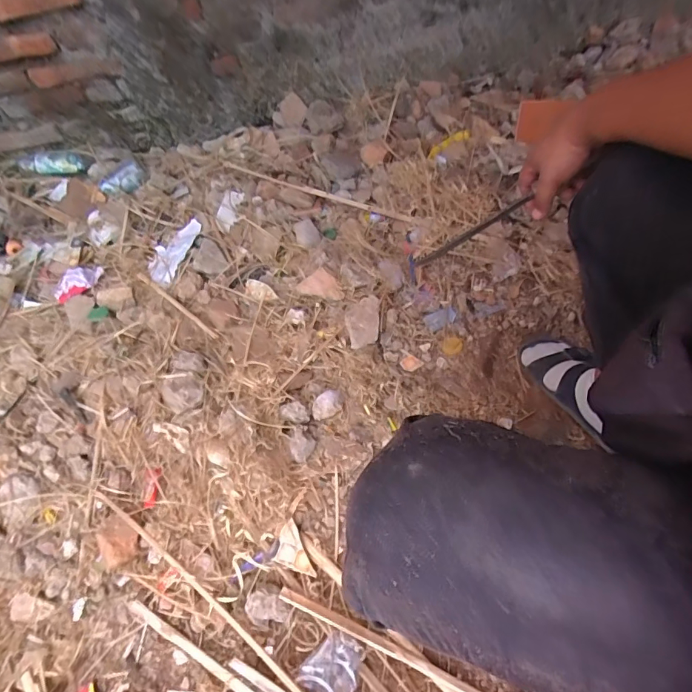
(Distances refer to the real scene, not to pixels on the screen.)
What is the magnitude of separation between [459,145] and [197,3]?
0.706 m

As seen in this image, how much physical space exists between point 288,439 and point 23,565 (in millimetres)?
466

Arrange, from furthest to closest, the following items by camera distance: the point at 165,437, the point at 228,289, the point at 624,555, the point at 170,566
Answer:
the point at 228,289 → the point at 165,437 → the point at 170,566 → the point at 624,555

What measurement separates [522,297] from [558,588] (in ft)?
2.264

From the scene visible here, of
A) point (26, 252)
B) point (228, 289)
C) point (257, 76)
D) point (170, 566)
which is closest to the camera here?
point (170, 566)

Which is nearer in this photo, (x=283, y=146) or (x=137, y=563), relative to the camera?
(x=137, y=563)

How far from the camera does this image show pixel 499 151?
104.4 centimetres

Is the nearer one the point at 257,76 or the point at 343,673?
the point at 343,673

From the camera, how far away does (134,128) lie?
121.3 cm

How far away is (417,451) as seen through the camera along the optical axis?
34.2 centimetres

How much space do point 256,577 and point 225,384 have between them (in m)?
0.336

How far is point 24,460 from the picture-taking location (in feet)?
2.632

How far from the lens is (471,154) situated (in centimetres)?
106.0

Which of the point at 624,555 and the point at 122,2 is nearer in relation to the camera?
the point at 624,555

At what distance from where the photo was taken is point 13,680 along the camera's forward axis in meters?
0.642

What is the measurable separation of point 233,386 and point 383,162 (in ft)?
2.101

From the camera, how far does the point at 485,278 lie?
91.9 centimetres

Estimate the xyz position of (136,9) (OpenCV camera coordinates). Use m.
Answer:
(-0.474, -0.760, 1.016)

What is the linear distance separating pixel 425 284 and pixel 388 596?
2.222ft

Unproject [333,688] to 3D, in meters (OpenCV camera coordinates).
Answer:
(-0.016, 0.457, 0.591)

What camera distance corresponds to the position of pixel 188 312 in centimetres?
91.4

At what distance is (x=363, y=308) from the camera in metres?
0.846

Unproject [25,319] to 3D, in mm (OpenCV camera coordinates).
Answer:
(-694, -57, 971)
